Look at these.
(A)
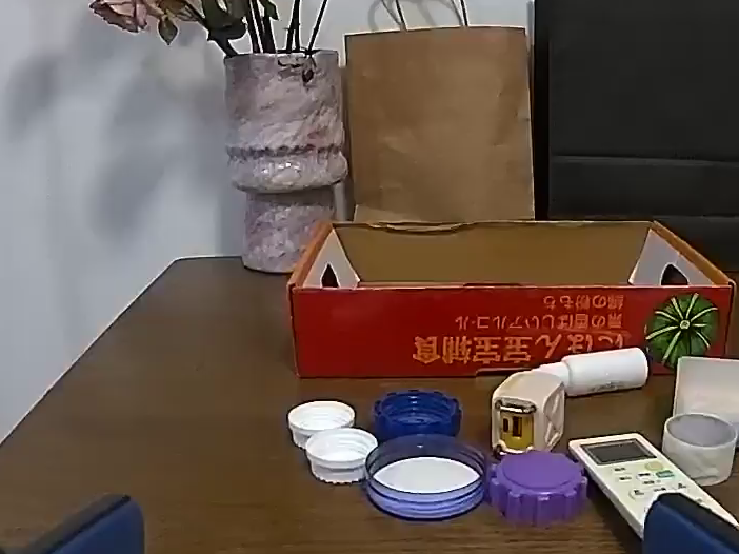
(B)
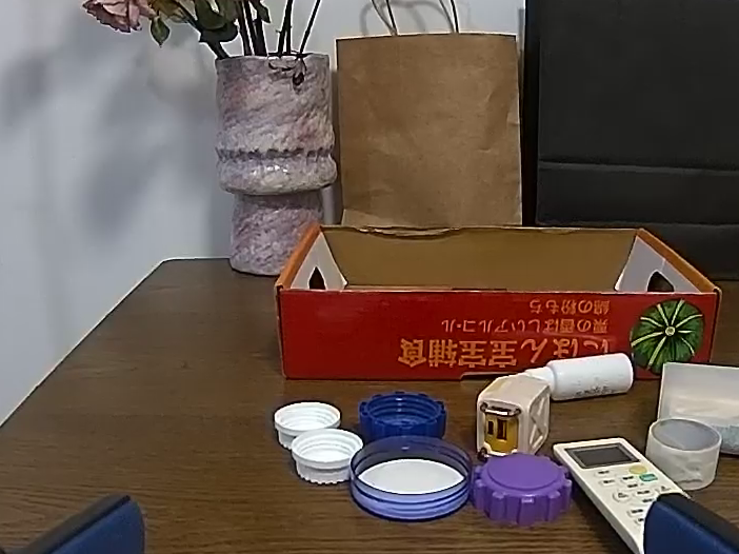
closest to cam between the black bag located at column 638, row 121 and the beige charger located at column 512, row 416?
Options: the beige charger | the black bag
the beige charger
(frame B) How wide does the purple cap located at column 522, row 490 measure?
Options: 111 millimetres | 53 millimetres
53 millimetres
